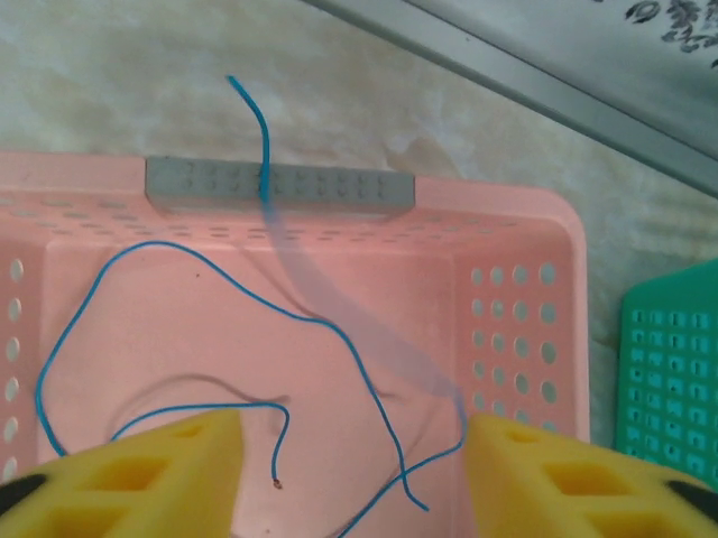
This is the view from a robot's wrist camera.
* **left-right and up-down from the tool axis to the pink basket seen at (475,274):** right: 58 mm, down: 22 mm
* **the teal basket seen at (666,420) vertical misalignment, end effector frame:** down: 86 mm
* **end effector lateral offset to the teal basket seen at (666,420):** right: 151 mm
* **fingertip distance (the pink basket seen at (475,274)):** 136 mm
